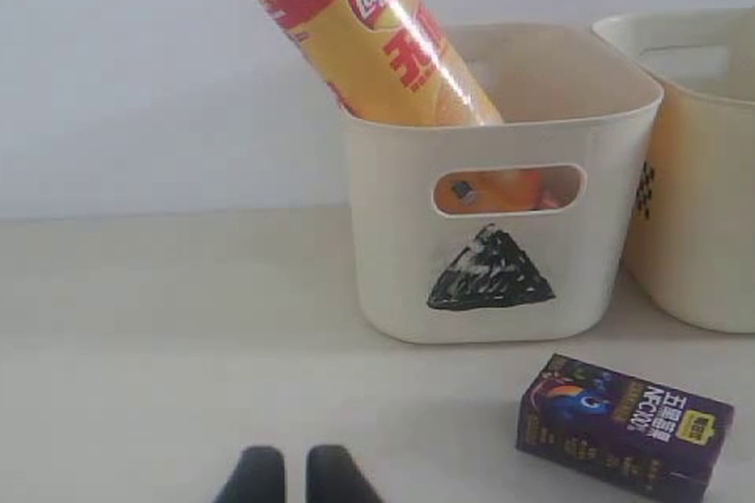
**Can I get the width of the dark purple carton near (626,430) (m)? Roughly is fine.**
Something like 0.06 m.

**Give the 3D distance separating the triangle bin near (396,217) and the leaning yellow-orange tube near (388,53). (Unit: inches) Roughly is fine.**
Just about 3 in.

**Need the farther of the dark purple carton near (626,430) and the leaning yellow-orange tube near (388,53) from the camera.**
The leaning yellow-orange tube is farther.

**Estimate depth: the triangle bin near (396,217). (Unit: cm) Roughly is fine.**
44 cm.

